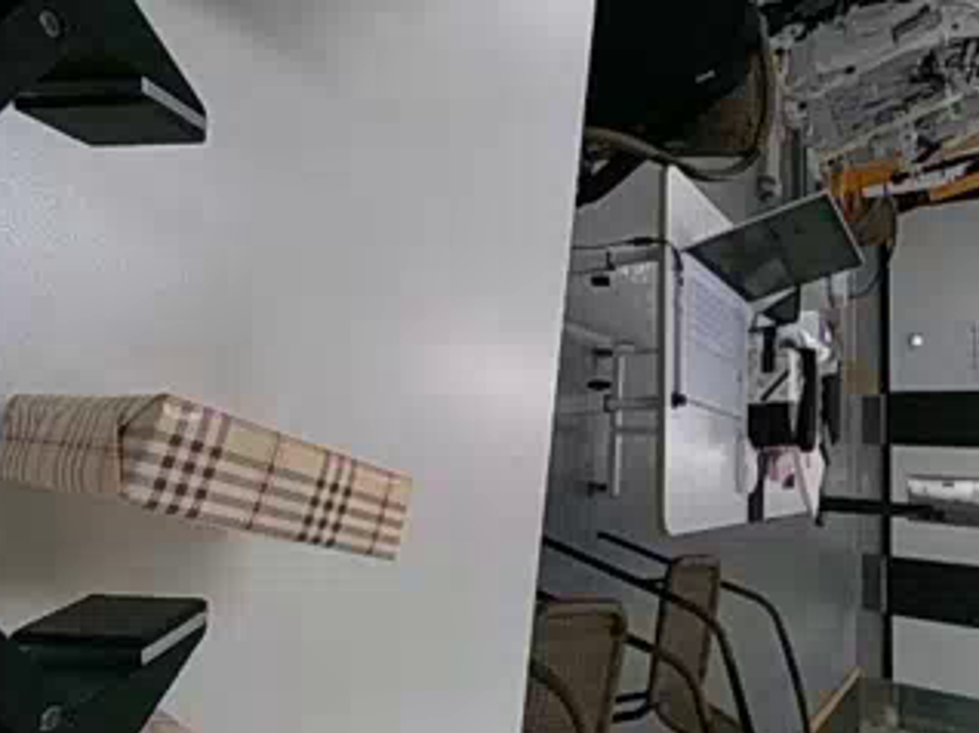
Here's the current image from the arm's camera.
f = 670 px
Say the depth of the plaid box. Report lengths in inches. Format: JSON
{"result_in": 6.9}
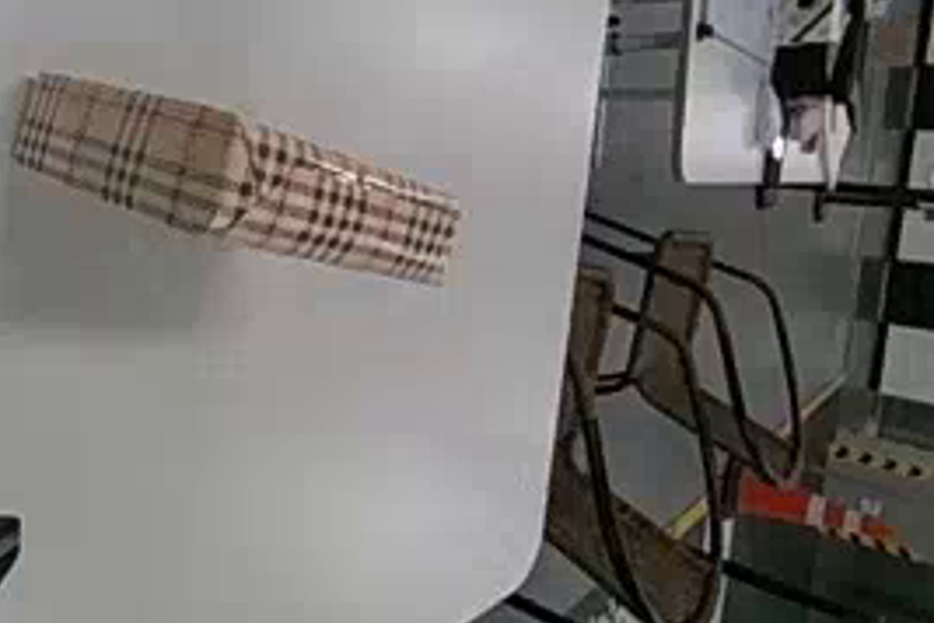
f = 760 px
Say the depth of the plaid box. Report lengths in inches. Format: JSON
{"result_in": 7.4}
